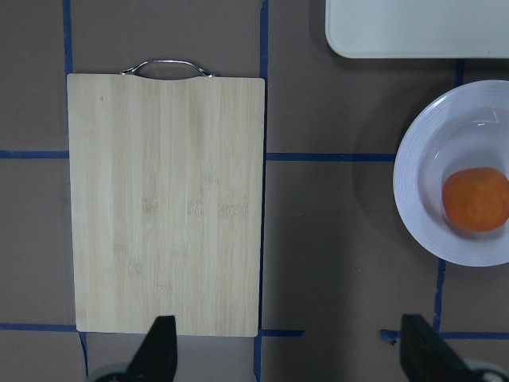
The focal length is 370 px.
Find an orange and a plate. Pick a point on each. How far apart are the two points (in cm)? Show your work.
Orange: at (474, 192), depth ~ 41.3 cm
Plate: at (460, 133), depth ~ 45.4 cm
Gap in the image plane ~ 7.4 cm
Depth gap = 45.4 - 41.3 = 4.1 cm
Distance = sqrt(gap in the image plane**2 + depth gap**2) = sqrt(7.4**2 + 4.1**2) = 8.5 cm
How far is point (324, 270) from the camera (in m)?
0.492
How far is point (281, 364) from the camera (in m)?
0.511
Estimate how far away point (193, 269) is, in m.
0.484
